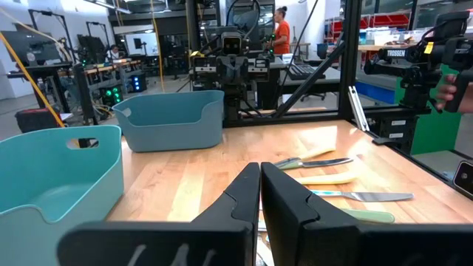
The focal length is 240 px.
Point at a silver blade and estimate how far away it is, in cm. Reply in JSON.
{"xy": [366, 196], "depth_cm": 39.5}
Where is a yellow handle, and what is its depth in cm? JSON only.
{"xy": [338, 178], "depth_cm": 44.4}
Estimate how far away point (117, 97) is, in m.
4.570
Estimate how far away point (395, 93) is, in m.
2.389
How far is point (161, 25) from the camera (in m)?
4.438
